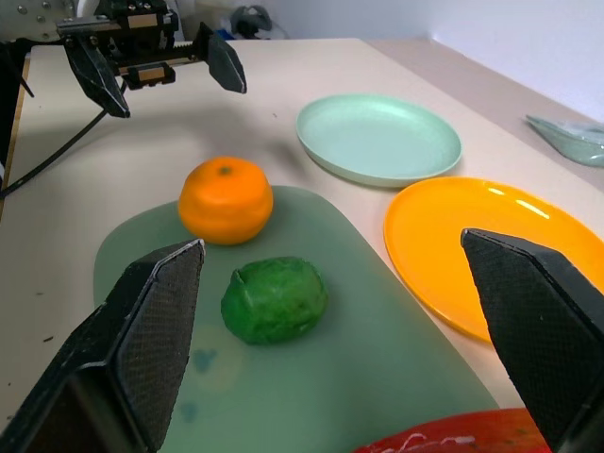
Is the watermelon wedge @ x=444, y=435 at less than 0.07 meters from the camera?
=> No
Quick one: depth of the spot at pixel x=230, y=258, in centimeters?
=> 29.0 centimeters
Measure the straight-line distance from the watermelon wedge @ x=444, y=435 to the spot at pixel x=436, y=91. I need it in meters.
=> 0.565 meters
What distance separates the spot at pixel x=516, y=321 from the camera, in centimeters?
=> 7.7 centimeters
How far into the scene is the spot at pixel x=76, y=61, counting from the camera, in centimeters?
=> 22.4 centimeters
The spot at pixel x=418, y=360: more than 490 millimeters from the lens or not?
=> No
